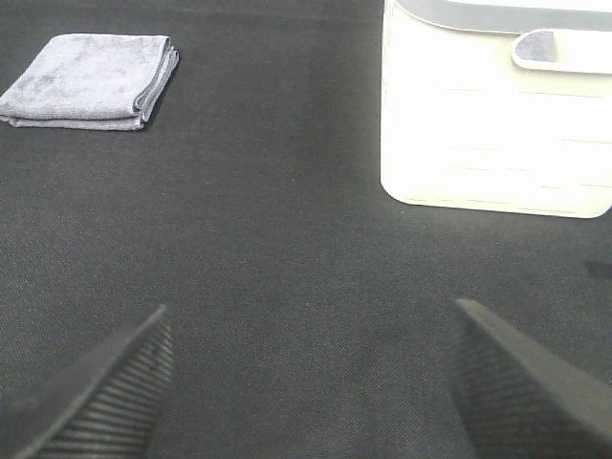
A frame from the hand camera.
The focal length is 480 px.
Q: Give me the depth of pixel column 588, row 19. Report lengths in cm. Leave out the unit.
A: 29.5
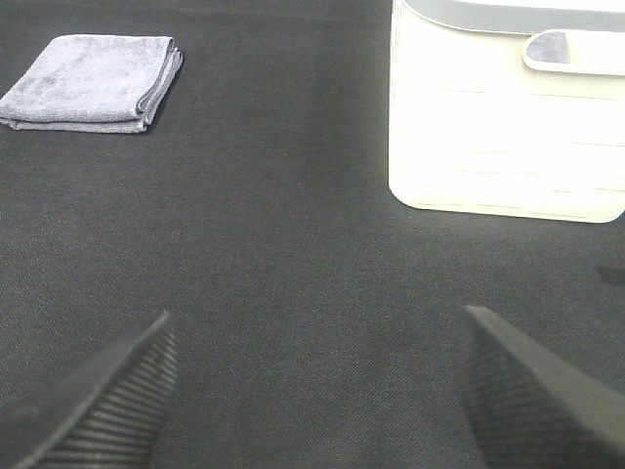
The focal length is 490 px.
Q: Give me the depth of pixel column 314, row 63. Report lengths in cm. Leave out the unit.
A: 61.1
